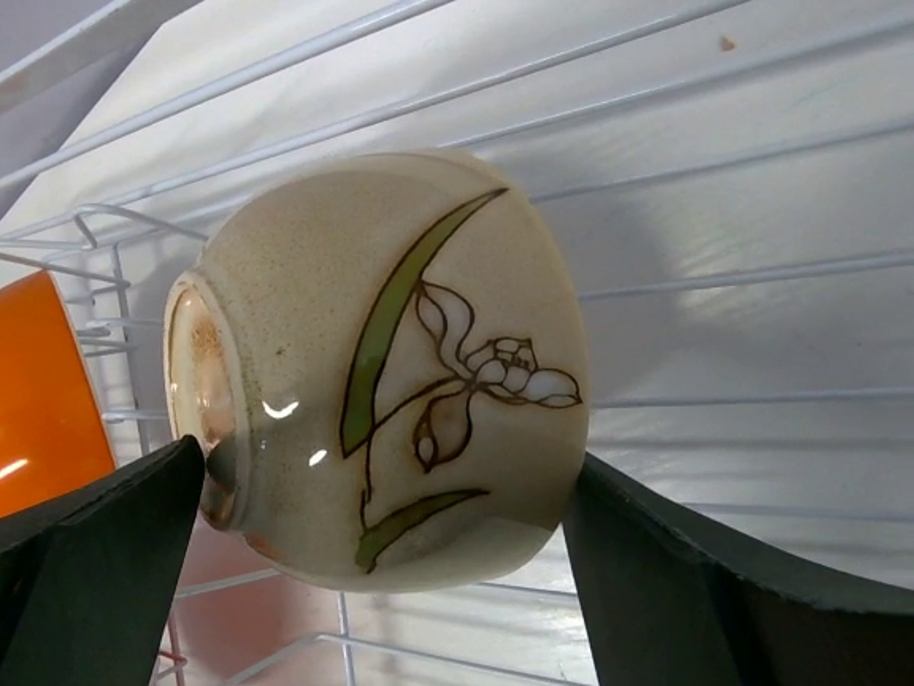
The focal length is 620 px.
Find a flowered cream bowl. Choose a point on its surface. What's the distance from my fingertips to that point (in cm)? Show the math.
Where the fingertips would meet: at (379, 459), depth ≈ 14.9 cm
Flowered cream bowl: at (407, 366), depth ≈ 10.9 cm
Forward = object depth - fingertip depth = 10.9 - 14.9 = -4.0 cm
Right of the fingertips ≈ 0.6 cm
Down from the fingertips ≈ -2.1 cm
Total distance = √(forward² + right² + down²) = √((-4.0)² + 0.6² + (-2.1)²) = 4.6 cm
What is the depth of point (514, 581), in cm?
22.4
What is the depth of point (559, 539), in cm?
21.1
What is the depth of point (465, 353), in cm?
11.1
